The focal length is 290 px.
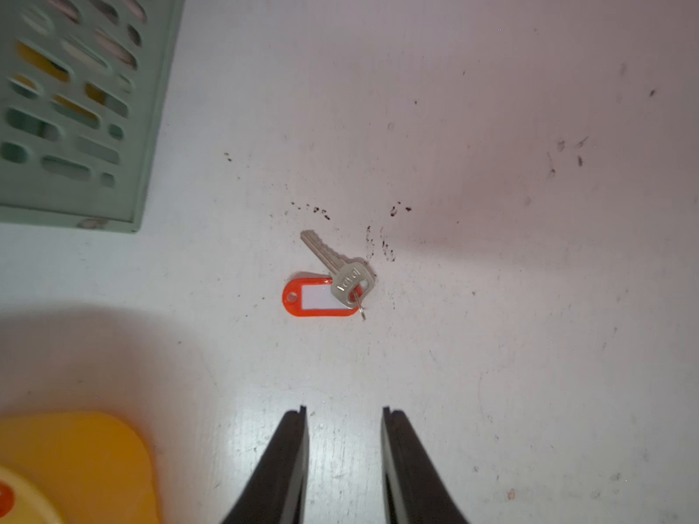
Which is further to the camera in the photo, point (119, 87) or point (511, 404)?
point (511, 404)

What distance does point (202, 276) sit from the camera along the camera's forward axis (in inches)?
7.34

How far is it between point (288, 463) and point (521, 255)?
0.169 m

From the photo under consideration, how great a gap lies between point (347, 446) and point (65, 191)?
199 millimetres

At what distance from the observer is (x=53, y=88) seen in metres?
0.125

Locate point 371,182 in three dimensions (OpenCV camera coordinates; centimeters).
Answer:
(1.3, -4.6, 18.0)

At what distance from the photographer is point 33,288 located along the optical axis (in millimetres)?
191

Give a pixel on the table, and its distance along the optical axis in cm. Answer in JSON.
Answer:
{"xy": [534, 318], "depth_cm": 18.0}

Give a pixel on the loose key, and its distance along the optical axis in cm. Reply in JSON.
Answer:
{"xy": [349, 281], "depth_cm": 18.2}

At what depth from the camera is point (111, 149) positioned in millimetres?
158

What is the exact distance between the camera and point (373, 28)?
0.582 ft

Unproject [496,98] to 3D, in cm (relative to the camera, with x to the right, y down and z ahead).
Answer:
(8.9, -9.2, 17.6)

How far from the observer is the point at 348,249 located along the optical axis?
0.182 m

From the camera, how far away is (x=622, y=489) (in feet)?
0.595

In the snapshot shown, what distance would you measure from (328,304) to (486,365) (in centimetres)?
10.4

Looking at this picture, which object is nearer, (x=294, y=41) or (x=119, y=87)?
(x=119, y=87)

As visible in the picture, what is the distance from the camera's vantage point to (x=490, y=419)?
18.3 cm

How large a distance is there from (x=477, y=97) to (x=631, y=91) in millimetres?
90
